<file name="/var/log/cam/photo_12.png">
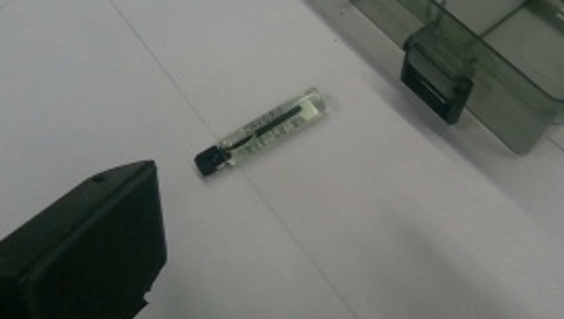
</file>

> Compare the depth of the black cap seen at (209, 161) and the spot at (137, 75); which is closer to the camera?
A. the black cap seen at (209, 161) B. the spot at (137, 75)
A.
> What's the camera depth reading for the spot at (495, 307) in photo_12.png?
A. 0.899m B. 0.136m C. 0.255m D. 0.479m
B.
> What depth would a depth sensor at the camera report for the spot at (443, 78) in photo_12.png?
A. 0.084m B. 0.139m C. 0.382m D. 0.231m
B.
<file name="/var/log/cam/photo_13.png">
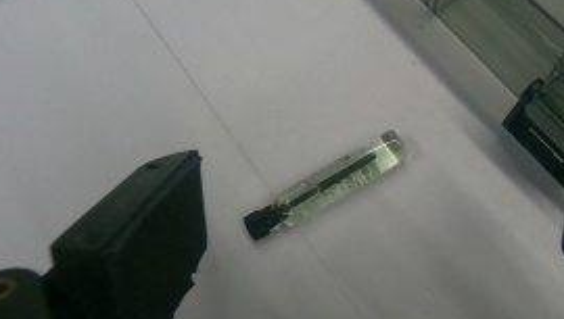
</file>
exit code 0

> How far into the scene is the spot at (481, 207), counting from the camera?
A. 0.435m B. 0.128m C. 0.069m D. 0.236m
B.
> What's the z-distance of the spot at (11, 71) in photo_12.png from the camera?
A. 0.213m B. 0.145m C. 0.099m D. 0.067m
A.
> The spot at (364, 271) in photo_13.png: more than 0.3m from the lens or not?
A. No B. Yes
A.
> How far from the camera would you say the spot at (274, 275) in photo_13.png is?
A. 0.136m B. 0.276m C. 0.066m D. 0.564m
A.
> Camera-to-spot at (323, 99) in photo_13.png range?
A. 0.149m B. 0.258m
A.
